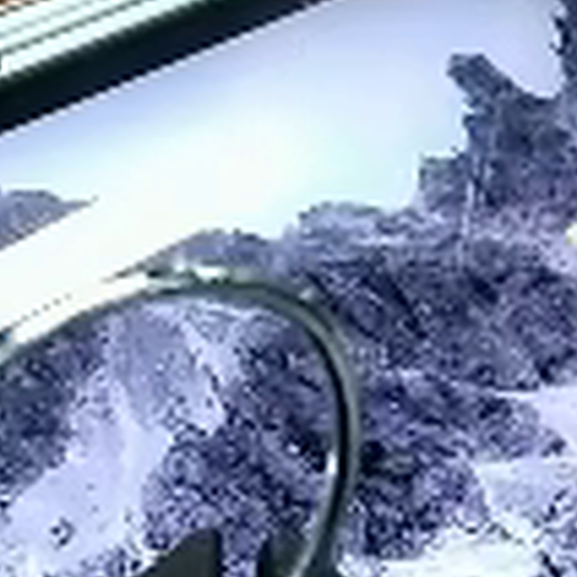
the point at <247, 247> range from camera (metres) = 0.750
farther from lens, the point at <389, 247> or the point at <547, 470> = point at <389, 247>
the point at <498, 166> vs the point at <231, 421> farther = point at <498, 166>
distance between the point at <498, 166> and the point at <231, 421> (metres) = 0.256
camera depth of the point at <62, 416> (metres) = 0.658
the point at <383, 400> range from camera (metres) = 0.673
Distance (the point at <389, 247>, the point at <247, 247>) (metres) = 0.080
